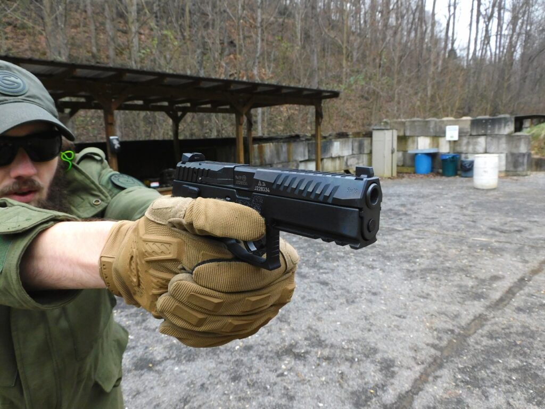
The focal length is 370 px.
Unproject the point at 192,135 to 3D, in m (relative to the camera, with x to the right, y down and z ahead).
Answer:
(-3.89, -3.39, 18.19)

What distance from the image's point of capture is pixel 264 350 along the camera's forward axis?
3361 mm

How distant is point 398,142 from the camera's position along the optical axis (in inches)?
593

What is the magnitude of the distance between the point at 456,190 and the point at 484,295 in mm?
7514

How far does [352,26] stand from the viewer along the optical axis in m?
23.0

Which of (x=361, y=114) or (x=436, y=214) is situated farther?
(x=361, y=114)

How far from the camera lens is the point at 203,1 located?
732 inches

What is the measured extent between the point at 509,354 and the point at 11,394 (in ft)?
11.6

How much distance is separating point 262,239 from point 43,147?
3.34 feet

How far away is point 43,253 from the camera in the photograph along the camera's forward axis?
105 cm

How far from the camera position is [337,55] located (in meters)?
23.2

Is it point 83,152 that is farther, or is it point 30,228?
point 83,152

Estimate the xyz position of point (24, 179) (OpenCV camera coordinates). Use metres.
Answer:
(-1.02, -0.10, 1.54)

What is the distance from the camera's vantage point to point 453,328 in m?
3.59

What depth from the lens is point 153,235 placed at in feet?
3.68

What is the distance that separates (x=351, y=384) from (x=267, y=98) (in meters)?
8.96

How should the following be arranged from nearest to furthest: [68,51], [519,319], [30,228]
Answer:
[30,228] → [519,319] → [68,51]

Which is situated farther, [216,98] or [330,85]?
[330,85]

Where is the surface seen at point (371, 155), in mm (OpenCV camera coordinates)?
(4000, -1995, 15086)

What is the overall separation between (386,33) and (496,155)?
1561 cm

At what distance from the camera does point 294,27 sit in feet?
71.5

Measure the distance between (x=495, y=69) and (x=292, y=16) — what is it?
1364 cm

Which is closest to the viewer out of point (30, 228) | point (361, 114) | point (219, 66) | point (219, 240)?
point (30, 228)
